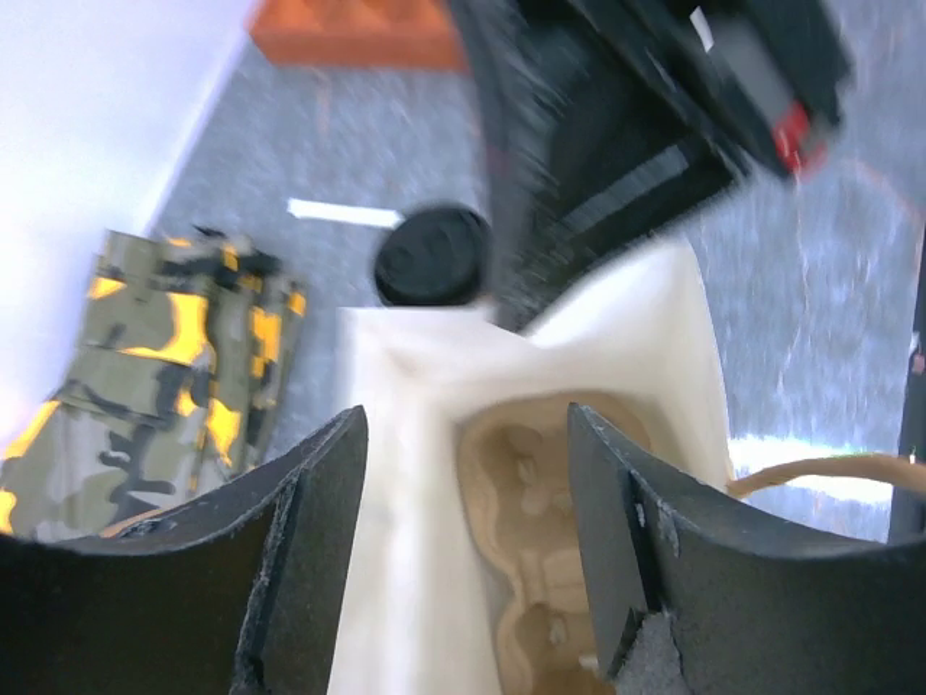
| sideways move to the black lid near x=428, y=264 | Left: 26mm. |
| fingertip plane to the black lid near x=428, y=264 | 200mm. |
